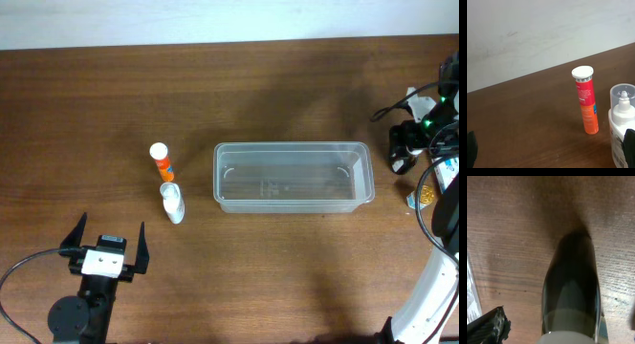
### need to line up on the dark bottle seen at (572, 288), how much each way
(in cm)
Right by 0.2 cm, then up by 2.3 cm.

